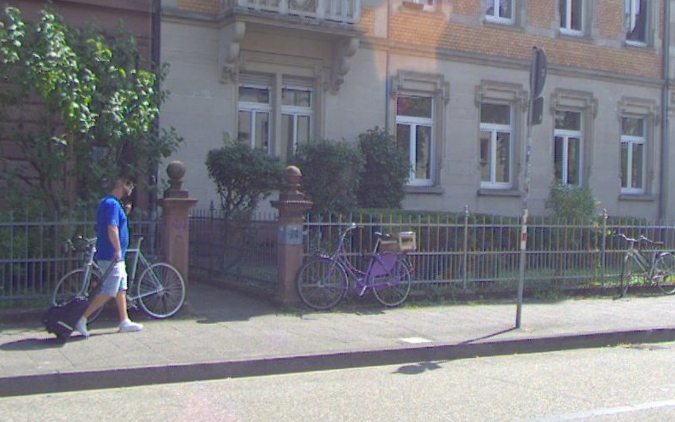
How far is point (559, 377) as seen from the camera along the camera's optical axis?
779 centimetres

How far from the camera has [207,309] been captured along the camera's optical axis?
423 inches

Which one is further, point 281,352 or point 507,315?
point 507,315

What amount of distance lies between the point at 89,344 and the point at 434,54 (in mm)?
13505

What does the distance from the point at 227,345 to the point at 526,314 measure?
4.46 m

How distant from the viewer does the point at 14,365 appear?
7656 millimetres

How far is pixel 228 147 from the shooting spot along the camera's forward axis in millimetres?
13978

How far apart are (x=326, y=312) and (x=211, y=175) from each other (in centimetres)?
452

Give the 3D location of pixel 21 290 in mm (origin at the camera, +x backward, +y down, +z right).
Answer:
(-9853, 894, -3712)

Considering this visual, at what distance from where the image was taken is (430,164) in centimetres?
2022

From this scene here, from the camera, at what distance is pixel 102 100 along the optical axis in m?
11.7

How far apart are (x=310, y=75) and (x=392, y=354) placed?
33.8 feet

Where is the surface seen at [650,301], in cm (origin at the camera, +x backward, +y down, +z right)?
(-1309, 135, 489)

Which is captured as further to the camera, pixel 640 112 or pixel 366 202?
pixel 640 112

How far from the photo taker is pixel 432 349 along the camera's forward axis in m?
9.48

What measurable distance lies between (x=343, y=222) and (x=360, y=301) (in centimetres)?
163

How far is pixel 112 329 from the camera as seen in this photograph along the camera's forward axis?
9.43m

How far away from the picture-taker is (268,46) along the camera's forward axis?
17690mm

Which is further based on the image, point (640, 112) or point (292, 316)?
point (640, 112)

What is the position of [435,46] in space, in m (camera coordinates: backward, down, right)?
(-19.90, -3.74, 2.31)

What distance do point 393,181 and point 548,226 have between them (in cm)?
407

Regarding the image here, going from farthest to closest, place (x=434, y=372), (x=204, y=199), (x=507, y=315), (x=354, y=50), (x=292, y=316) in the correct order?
(x=354, y=50)
(x=204, y=199)
(x=507, y=315)
(x=292, y=316)
(x=434, y=372)

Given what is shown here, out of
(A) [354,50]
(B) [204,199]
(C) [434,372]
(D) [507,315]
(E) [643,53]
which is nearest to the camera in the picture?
(C) [434,372]
